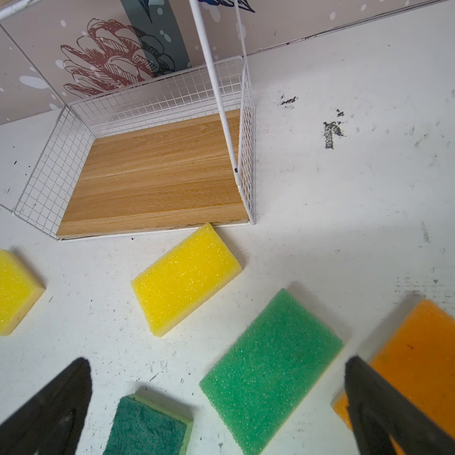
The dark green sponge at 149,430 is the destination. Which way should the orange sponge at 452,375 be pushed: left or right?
Left
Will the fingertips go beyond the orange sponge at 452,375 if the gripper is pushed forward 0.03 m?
No
